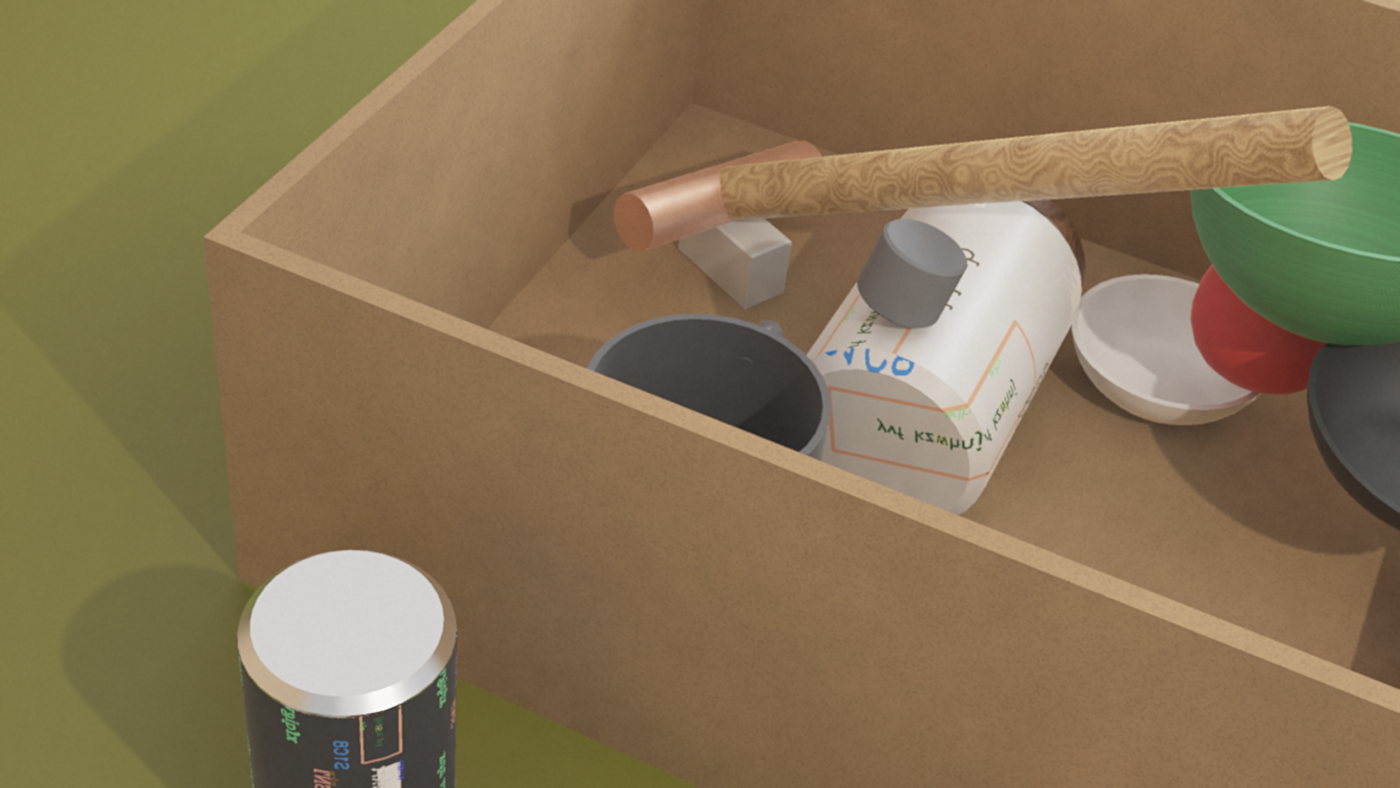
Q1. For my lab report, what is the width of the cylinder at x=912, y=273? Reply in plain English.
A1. roughly 3.5 cm

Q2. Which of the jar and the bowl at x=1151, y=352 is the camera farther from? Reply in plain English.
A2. The more distant is the bowl.

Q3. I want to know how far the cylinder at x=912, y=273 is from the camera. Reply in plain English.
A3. Close to 73.8 cm.

